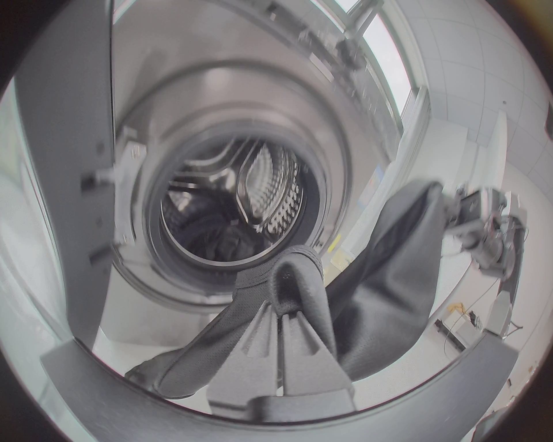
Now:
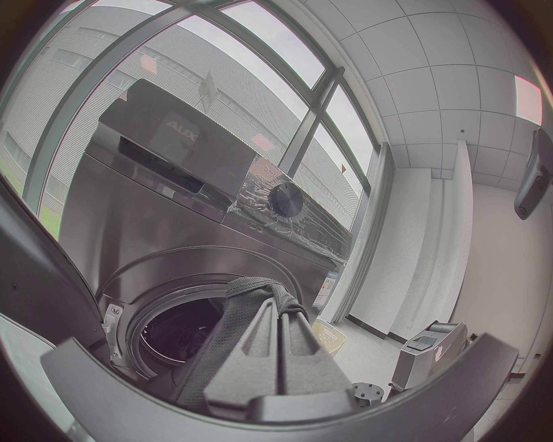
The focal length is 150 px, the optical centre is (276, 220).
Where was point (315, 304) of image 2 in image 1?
[361, 199]
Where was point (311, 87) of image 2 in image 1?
[346, 11]
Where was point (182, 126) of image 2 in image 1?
out of view
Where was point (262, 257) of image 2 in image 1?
[326, 104]
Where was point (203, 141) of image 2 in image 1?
out of view
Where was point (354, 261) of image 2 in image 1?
[377, 201]
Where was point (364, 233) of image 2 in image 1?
[391, 173]
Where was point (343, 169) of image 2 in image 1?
hidden
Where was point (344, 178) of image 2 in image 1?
hidden
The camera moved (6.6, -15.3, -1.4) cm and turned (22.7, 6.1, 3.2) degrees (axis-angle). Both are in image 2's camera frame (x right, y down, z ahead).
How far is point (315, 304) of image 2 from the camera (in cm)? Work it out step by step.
Match in image 1: (361, 199)
Lens distortion: too large to triangulate
Depth ≈ 36.8 cm
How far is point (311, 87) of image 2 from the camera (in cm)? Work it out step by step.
Match in image 1: (346, 11)
Lens distortion: too large to triangulate
Depth ≈ 113.5 cm
